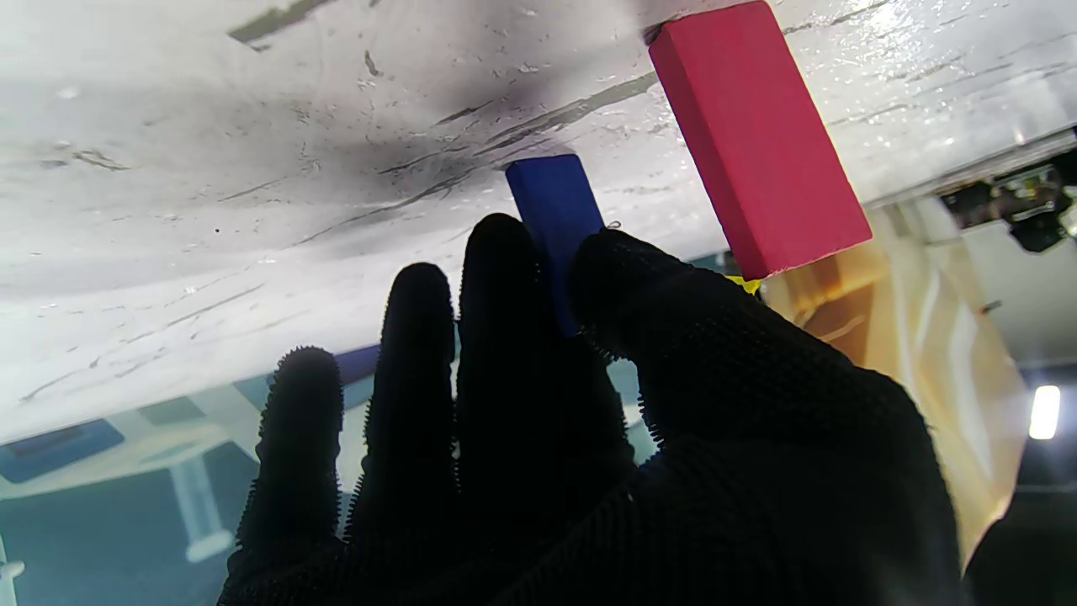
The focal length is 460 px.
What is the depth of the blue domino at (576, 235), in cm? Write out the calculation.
True span ≈ 1.7 cm
Endpoints: (538, 249), (605, 225)
Span in the image = √((605 - 538)² + (249 - 225)²) = 71 px
Distance from the camera = focal length × true span / span in the image = 460 × 1.7 / 71 = 11.0 cm
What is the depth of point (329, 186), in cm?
8.7
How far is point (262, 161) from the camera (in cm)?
7.0
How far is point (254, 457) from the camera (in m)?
0.477
